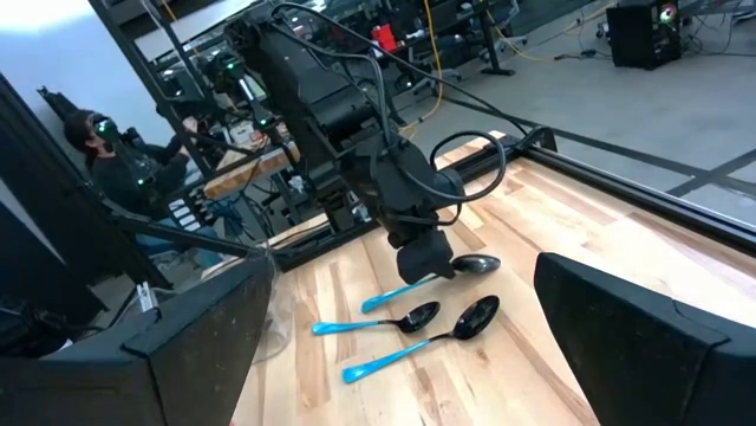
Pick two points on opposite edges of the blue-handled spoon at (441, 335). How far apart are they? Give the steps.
Real size ≈ 19.1 cm
Edges: (351, 382), (497, 307)
Size in pixels = √((497 − 351)² + (382 − 307)²) = 164 px
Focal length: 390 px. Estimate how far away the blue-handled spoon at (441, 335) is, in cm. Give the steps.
Distance = focal length × real size / size in pixels = 390 × 19.1 / 164 = 45.4 cm
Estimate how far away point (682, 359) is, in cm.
6.3
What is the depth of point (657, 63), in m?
3.138
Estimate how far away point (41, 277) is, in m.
3.003
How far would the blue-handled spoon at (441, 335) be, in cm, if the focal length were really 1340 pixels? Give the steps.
Distance = focal length × real size / size in pixels = 1340 × 19.1 / 164 = 156.1 cm
